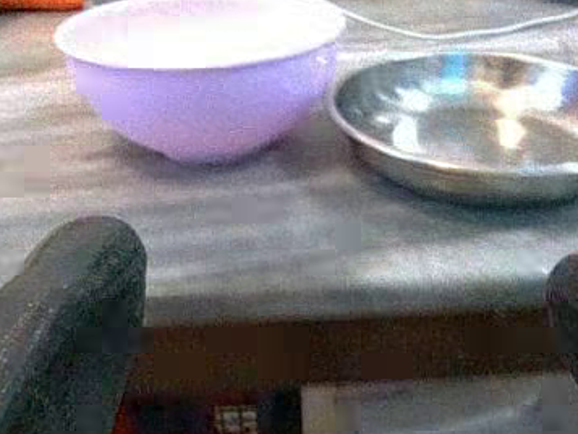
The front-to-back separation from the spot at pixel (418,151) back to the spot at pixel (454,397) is 45.0 cm.
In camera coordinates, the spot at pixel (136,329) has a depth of 9.7 cm.
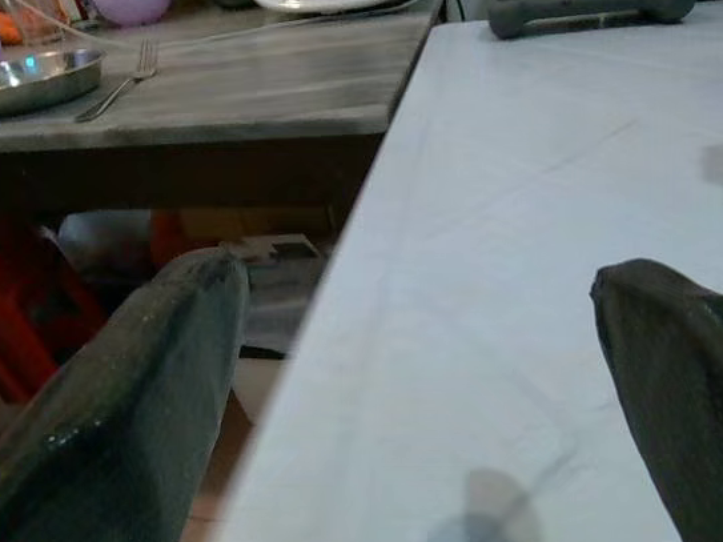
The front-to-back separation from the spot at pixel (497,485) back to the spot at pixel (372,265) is 9.4 cm.
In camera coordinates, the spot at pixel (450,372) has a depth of 17.3 cm.
